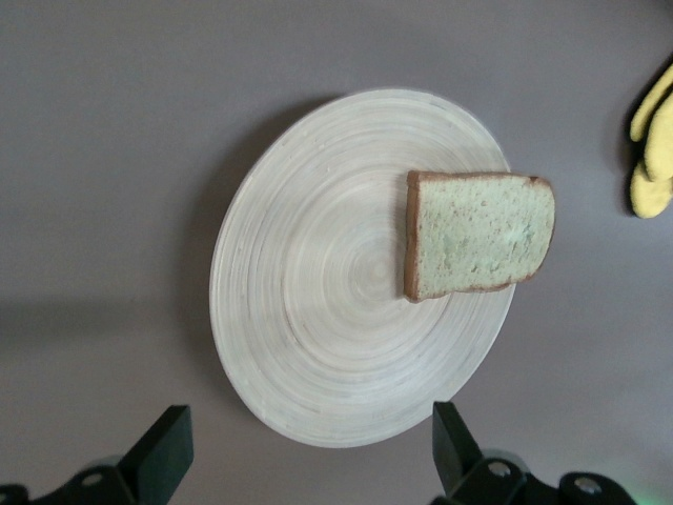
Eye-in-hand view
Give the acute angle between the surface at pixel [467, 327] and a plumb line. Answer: 69 degrees
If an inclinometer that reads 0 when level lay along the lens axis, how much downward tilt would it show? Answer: 60 degrees
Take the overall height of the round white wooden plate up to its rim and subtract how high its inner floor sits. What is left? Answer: 3.1 cm
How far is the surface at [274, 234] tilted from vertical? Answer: 68 degrees
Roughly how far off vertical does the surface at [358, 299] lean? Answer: 88 degrees
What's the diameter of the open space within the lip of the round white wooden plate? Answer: 28.3 cm
